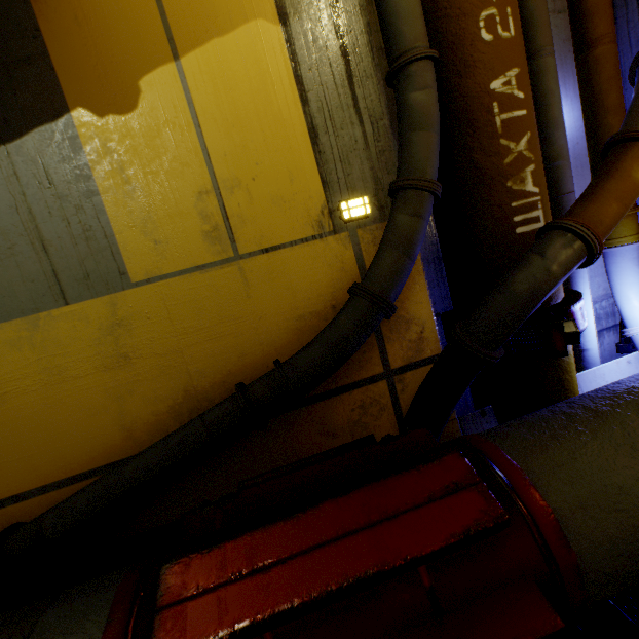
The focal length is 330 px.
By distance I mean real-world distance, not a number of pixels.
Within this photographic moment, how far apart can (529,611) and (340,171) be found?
2.28 metres

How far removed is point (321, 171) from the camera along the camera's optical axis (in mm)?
2130

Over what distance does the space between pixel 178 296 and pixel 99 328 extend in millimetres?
501

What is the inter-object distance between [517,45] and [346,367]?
2.29 m

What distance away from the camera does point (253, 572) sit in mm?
1182

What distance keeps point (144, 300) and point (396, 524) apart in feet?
5.96

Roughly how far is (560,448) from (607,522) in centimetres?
28

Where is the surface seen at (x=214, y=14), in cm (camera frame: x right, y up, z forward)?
(-62, 180, 193)

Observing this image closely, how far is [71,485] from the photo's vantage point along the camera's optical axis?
2.09 m

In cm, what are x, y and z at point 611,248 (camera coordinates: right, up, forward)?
(241, 59, 269)

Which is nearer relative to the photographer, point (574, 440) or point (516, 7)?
point (574, 440)

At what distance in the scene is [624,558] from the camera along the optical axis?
1.22 metres

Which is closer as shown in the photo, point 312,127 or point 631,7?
point 312,127

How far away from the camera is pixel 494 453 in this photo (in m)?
1.45

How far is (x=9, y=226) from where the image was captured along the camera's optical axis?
1875 mm

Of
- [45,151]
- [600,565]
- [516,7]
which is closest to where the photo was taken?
[600,565]

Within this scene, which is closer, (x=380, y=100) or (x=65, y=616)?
(x=65, y=616)

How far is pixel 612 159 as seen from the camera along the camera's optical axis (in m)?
1.87

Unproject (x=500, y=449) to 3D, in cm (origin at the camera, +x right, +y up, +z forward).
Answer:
(81, -58, 146)

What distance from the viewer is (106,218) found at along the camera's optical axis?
1.95 metres

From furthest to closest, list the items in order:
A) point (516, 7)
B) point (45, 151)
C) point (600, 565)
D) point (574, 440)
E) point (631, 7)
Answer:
1. point (631, 7)
2. point (516, 7)
3. point (45, 151)
4. point (574, 440)
5. point (600, 565)

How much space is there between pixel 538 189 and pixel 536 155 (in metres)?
0.22

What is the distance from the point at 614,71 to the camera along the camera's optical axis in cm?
244
